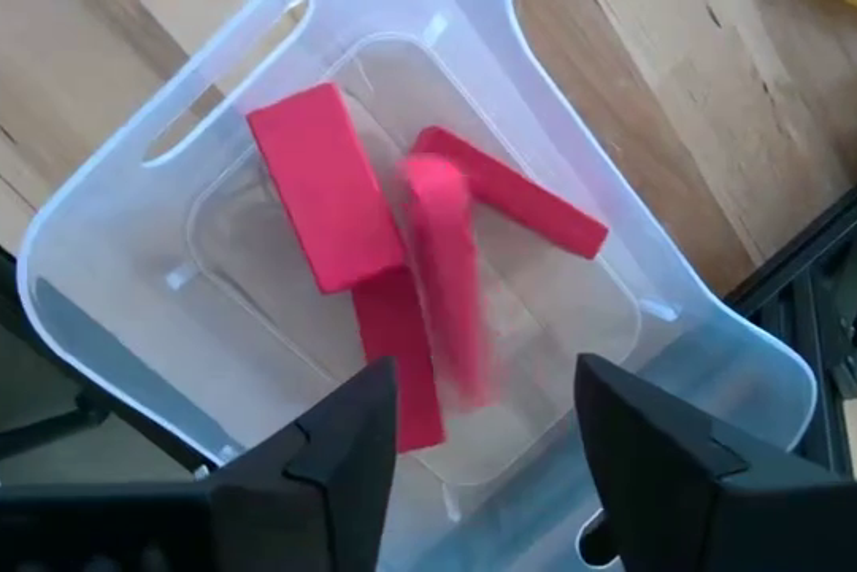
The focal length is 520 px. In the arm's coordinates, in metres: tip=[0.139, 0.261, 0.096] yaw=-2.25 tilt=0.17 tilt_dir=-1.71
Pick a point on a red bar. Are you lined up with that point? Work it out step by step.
Red bar: at (386, 296)
Where the gripper would land: (446, 292)
Error right in the picture ≈ -0.019 m
Error up in the picture ≈ -0.004 m
Picture right, in the arm's axes = (cos(yaw), sin(yaw)) = (cos(-2.25), sin(-2.25)) = (-0.628, -0.778)
Picture up, in the arm's axes = (-sin(yaw), cos(yaw)) = (0.778, -0.628)
Move = error right × picture right + error up × picture up = -0.019 × (-0.628, -0.778) + (-0.004) × (0.778, -0.628) = (0.009, 0.017) m
New position = tip + move = (0.139, 0.261) + (0.009, 0.017) = (0.148, 0.278) m
Length of the move = √(0.009² + 0.017²) = 0.019 m
Lined up (within 0.02 m)? 0.019 < 0.02, so yes
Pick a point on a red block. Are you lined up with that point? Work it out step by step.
Red block: at (303, 134)
Where the gripper would land: (446, 292)
Error right in the picture ≈ -0.043 m
Error up in the picture ≈ 0.050 m
Picture right, in the arm's axes = (cos(yaw), sin(yaw)) = (cos(-2.25), sin(-2.25)) = (-0.628, -0.778)
Picture up, in the arm's axes = (-sin(yaw), cos(yaw)) = (0.778, -0.628)
Move = error right × picture right + error up × picture up = -0.043 × (-0.628, -0.778) + 0.050 × (0.778, -0.628) = (0.066, 0.002) m
New position = tip + move = (0.139, 0.261) + (0.066, 0.002) = (0.205, 0.263) m
Length of the move = √(0.066² + 0.002²) = 0.066 m
Lined up (within 0.02 m)? 0.066 ≥ 0.02, so no
